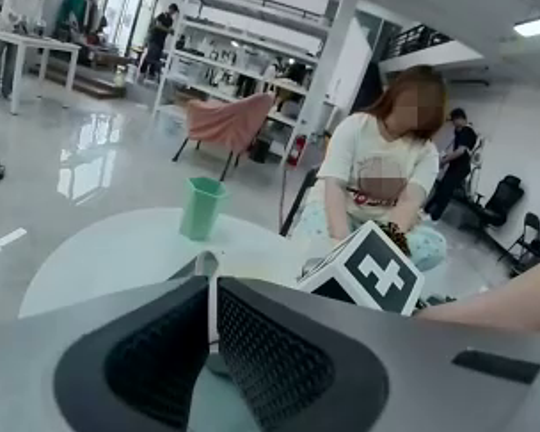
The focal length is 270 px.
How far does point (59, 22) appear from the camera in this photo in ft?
10.425

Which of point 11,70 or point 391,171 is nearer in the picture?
point 391,171

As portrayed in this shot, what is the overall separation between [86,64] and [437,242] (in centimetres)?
553.3

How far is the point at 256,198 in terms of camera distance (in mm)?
2324

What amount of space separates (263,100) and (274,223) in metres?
1.022

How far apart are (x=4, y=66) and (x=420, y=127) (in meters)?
3.606

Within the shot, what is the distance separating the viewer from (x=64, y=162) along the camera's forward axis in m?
1.529

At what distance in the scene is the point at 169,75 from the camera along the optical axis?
9.663ft

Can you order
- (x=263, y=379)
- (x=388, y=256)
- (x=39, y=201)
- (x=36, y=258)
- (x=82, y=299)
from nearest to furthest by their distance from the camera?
(x=263, y=379), (x=388, y=256), (x=82, y=299), (x=36, y=258), (x=39, y=201)

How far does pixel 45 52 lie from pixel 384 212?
139.34 inches

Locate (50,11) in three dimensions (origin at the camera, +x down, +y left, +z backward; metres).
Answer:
(-3.536, 3.874, -2.867)

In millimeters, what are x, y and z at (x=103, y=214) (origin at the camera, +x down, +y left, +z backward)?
(26, 918, -1343)

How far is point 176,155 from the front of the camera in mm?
2292

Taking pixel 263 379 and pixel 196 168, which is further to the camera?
pixel 196 168

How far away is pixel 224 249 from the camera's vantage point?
45.0 centimetres

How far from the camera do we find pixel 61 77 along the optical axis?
2959 mm

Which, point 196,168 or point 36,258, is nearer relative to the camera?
point 36,258

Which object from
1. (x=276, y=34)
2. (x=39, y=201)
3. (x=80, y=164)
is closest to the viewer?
(x=39, y=201)

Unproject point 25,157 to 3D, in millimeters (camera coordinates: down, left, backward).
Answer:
(-318, 1657, -1350)

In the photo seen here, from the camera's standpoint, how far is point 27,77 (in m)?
2.596

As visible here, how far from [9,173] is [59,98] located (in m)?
2.058

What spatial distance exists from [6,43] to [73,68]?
815 mm

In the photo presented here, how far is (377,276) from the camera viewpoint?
19.7 centimetres
